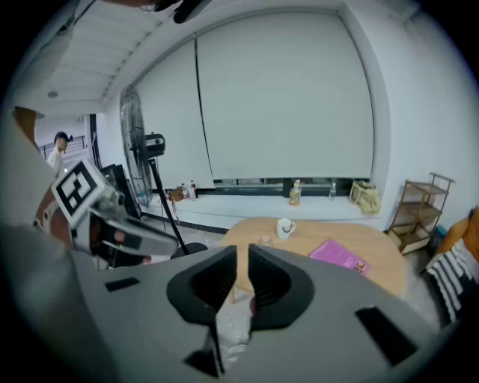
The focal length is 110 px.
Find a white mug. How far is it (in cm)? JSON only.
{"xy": [284, 228], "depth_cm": 52.1}
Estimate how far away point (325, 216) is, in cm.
86.3
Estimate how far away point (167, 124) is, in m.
1.240
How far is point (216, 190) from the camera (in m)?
1.492
